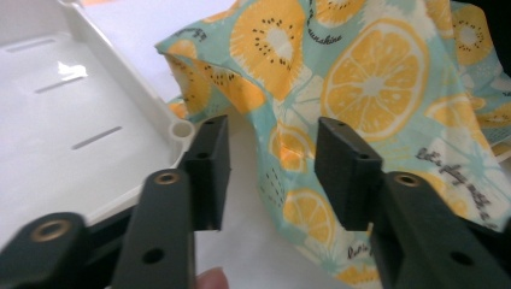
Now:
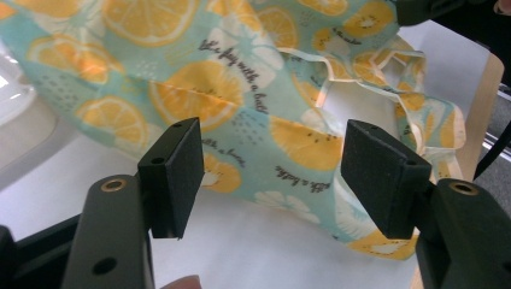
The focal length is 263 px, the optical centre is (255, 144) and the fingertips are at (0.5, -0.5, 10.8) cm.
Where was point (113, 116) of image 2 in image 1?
[309, 213]
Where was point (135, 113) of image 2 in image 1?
[326, 209]
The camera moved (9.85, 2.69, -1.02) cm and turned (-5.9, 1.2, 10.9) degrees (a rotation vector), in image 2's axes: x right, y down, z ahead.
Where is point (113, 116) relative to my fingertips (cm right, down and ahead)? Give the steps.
In image 1: (309, 213)
Lens distortion: small
Without the rotation = (309, 213) rotated by (5.9, -1.2, -10.9) degrees = (312, 174)
Disparity in x = 312 − 113 = 199 px
Pixels from centre = 312 − 255 = 57 px
Depth = (focal length × move right − pixels from centre × move ahead) / disparity = (263 × 9.85 − 57 × (-1.02)) / 199 = (2590.55 − (-58.14)) / 199 = 2648.69 / 199 = 13.3 cm
Right of the camera = (x − centre x) × depth / focal length = (113 − 255) × 13.3 / 263 = -7.2 cm
Down from the camera = (y − centre y) × depth / focal length = (116 − 144) × 13.3 / 263 = -1.4 cm
From the fingertips = (right, down, depth) − fingertips = (-7.2, -1.4, 13.3) − (0.5, -0.5, 10.8) = (-7.7, -0.9, 2.5) cm
If I closed now, would that point be between the fingertips? no
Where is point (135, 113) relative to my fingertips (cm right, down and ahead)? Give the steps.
In image 1: (326, 209)
Lens distortion: small
Without the rotation = (326, 209) rotated by (5.9, -1.2, -10.9) degrees = (327, 167)
Disparity in x = 327 − 135 = 192 px
Pixels from centre = 327 − 255 = 72 px
Depth = (focal length × move right − pixels from centre × move ahead) / disparity = (263 × 9.85 − 72 × (-1.02)) / 192 = (2590.55 − (-73.44)) / 192 = 2663.99 / 192 = 13.9 cm
Right of the camera = (x − centre x) × depth / focal length = (135 − 255) × 13.9 / 263 = -6.3 cm
Down from the camera = (y − centre y) × depth / focal length = (113 − 144) × 13.9 / 263 = -1.6 cm
From the fingertips = (right, down, depth) − fingertips = (-6.3, -1.6, 13.9) − (0.5, -0.5, 10.8) = (-6.8, -1.1, 3.1) cm
If I closed now, would that point be between the fingertips? no
